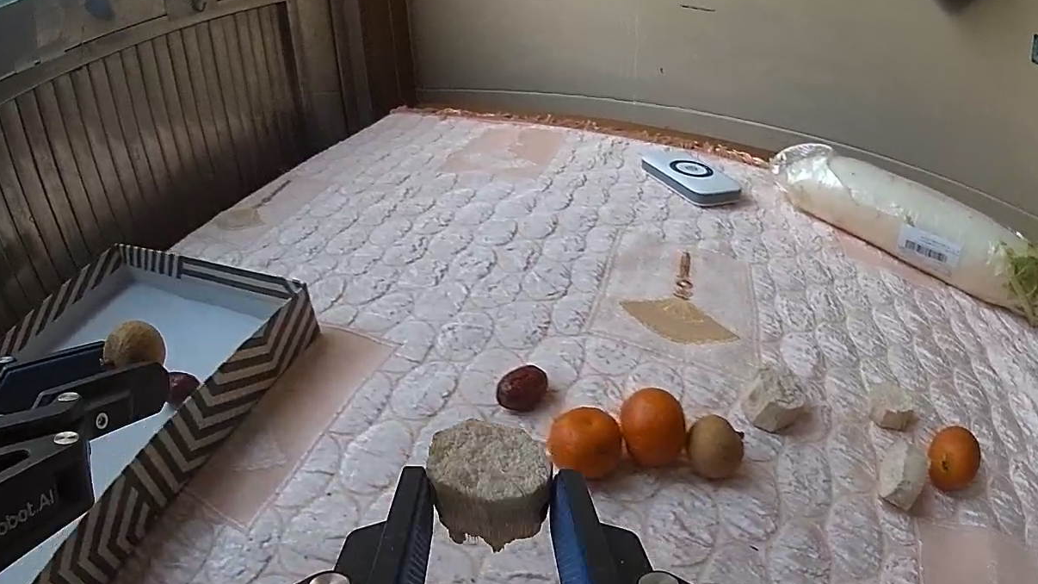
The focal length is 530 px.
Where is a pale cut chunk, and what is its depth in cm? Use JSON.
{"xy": [491, 487], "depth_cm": 11.5}
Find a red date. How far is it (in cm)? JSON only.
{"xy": [522, 386], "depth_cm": 25.5}
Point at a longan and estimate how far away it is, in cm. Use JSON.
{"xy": [716, 446], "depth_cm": 20.9}
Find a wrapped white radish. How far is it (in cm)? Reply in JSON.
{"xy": [908, 226], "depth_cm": 32.2}
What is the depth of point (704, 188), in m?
0.417
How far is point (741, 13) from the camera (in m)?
0.565
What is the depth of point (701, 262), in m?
0.358
